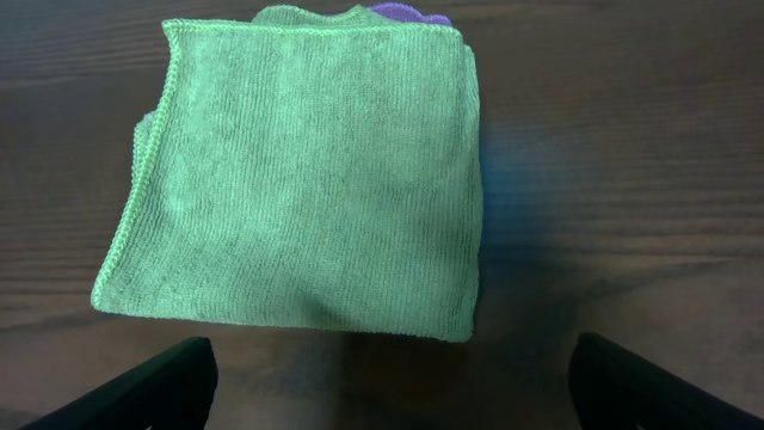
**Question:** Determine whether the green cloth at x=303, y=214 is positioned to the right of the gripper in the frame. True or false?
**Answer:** false

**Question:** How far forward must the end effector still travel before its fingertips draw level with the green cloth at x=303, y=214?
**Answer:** 3 in

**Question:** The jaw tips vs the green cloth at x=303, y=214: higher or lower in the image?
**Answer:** lower

